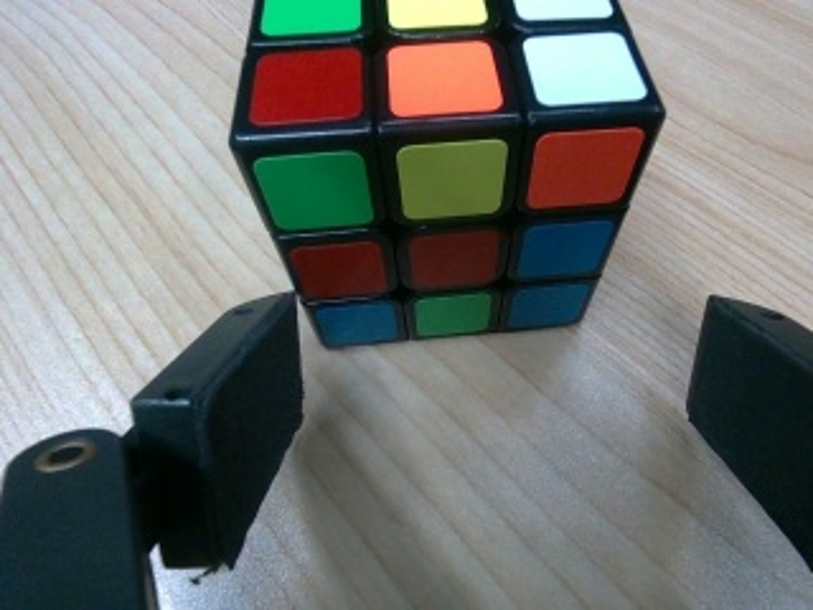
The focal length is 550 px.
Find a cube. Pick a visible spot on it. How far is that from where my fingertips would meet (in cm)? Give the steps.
Where the fingertips would meet: pixel (484, 336), depth ≈ 11.2 cm
Cube: pixel (443, 163), depth ≈ 6.6 cm
Ahead = object depth - fingertip depth = 6.6 - 11.2 = -4.6 cm
Right of the fingertips ≈ -0.9 cm
Down from the fingertips ≈ -2.3 cm
Straight-line distance = √(ahead² + right² + down²) = √((-4.6)² + (-0.9)² + (-2.3)²) = 5.2 cm
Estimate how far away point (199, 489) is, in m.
0.061
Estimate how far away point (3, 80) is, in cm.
16.1
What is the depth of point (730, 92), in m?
0.156
